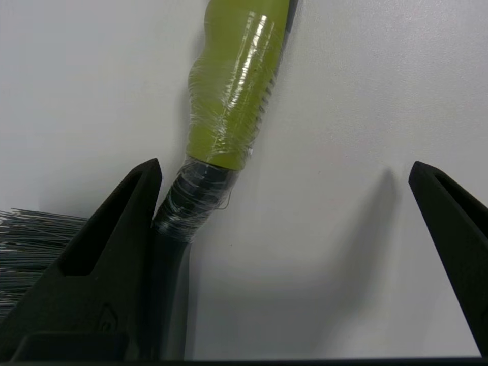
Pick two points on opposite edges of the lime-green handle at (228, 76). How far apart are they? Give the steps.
True size ≈ 2.7 cm
Opposite edges: (192, 67), (271, 87)
Size in the image = √((271 − 192)² + (87 − 67)²) = 81 px
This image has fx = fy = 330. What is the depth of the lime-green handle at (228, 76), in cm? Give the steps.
Depth = focal length × true size ÷ size in the image = 330 × 2.7 ÷ 81 = 11.0 cm
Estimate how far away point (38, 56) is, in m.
0.139
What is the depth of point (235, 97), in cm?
10.5
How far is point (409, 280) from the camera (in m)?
0.151
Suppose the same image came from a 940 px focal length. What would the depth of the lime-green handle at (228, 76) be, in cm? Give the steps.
Depth = focal length × true size ÷ size in the image = 940 × 2.7 ÷ 81 = 31.3 cm
